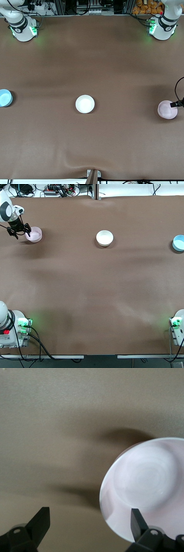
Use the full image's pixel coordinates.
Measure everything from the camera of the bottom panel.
> Lining up with the pink bowl at pixel (160, 486) — what's the left/right and up/down move for the gripper, in inches? Reply in plain English.
3.4 in to the right and 1.1 in up to line up with the pink bowl at pixel (160, 486).
> Project the fingertip-to-pink bowl at pixel (160, 486) vector onto the approach axis: how long is it, in inches? Reply in plain English.
About 0.9 in.
